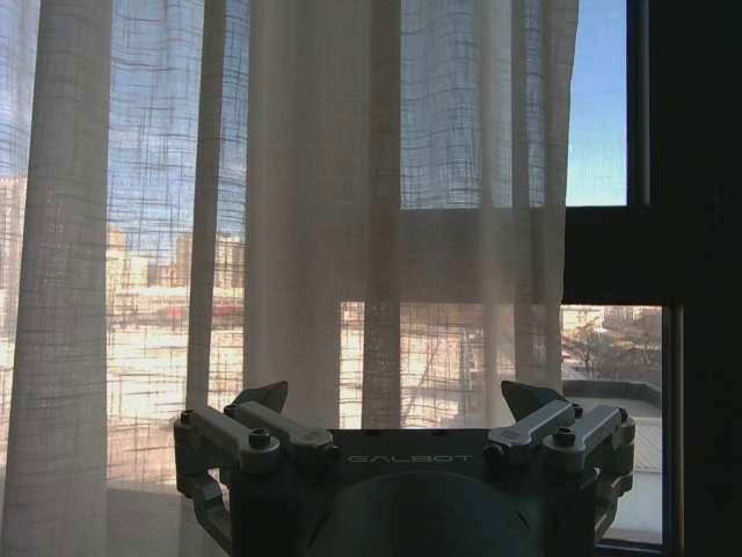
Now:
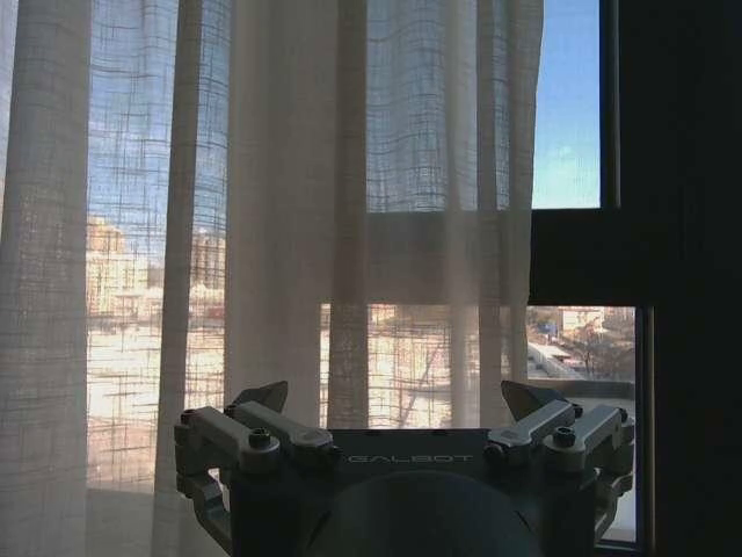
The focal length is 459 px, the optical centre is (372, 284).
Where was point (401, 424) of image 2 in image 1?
[435, 424]
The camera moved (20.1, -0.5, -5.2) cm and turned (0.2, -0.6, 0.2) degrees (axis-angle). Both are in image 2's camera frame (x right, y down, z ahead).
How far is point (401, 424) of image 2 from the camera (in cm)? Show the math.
Match in image 1: (435, 424)
Lens distortion: small
Corrected for the turn = (435, 424) rotated by (-0.2, 0.6, -0.2) degrees = (440, 426)
Shift in x = 440 - 401 = 39 px
Pixels from centre = 440 - 372 = 68 px
Depth = (focal length * move right - pixels from centre * move ahead) / shift = (459 * 20.1 - 68 * (-5.2)) / 39 = (9225.9 - (-353.6)) / 39 = 9579.5 / 39 = 245.6 cm
